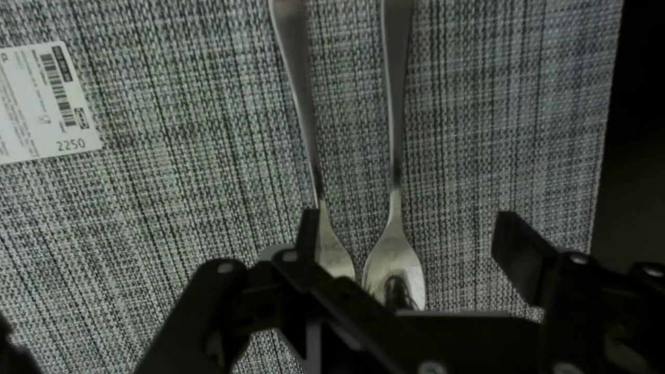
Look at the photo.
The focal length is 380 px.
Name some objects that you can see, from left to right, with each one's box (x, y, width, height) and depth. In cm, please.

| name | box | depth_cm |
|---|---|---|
| gray woven placemat | [0, 0, 621, 374] | 17.3 |
| silver metal spoon | [269, 0, 87, 280] | 15.4 |
| silver metal spoon | [362, 0, 64, 310] | 19.5 |

